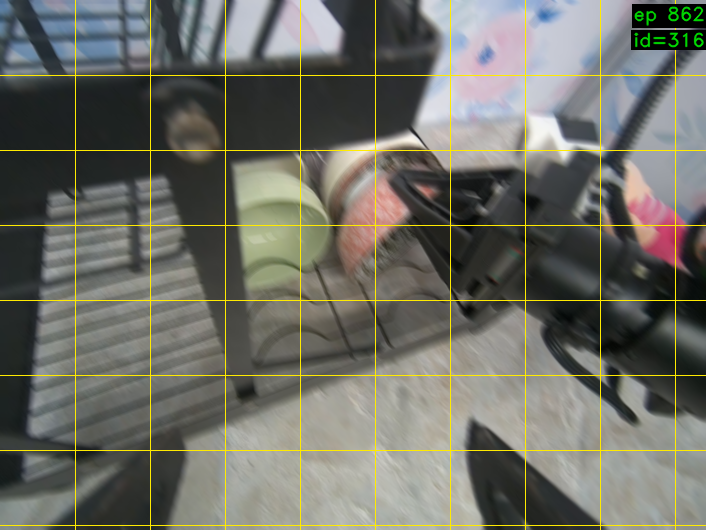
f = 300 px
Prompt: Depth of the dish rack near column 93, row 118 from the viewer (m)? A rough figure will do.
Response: Roughly 0.04m

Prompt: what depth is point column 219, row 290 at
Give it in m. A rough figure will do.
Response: Roughly 0.08m

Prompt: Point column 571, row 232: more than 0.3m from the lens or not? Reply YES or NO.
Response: NO

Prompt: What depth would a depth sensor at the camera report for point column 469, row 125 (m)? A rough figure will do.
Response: Roughly 0.54m

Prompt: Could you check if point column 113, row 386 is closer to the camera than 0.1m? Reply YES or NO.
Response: NO

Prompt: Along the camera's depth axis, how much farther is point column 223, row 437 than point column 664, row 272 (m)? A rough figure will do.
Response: Roughly 0.07m

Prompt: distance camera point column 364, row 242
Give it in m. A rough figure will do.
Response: Roughly 0.23m

